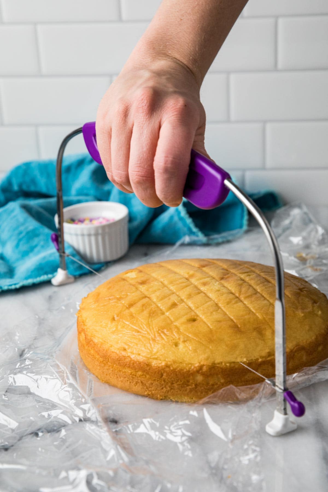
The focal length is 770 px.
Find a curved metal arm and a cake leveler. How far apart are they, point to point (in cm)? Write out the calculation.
Curved metal arm: pixel (279, 295), depth ~ 53.5 cm
Cake leveler: pixel (206, 198), depth ~ 56.9 cm
Offset in the image plane ~ 8.5 cm
Depth offset = 56.9 - 53.5 = 3.4 cm
Distance = sqrt(offset in the image plane**2 + depth offset**2) = sqrt(8.5**2 + 3.4**2) = 9.2 cm
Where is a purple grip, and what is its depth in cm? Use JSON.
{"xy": [197, 176], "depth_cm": 57.0}
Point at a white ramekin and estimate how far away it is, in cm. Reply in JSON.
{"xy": [97, 234], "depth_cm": 86.9}
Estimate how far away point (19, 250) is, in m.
0.901
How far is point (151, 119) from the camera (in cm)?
57.6
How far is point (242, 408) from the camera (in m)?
0.593
